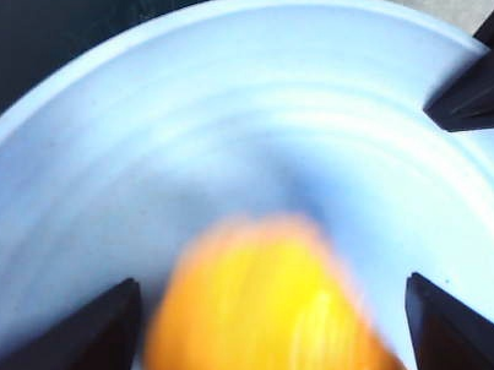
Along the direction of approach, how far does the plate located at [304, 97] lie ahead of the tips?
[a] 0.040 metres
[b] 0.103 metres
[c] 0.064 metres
[a] 0.040 metres

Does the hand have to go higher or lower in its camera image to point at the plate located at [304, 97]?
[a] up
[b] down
[a] up

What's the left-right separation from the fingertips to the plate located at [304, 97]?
right: 0.007 metres

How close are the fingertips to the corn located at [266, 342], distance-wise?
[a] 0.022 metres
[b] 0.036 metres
[a] 0.022 metres

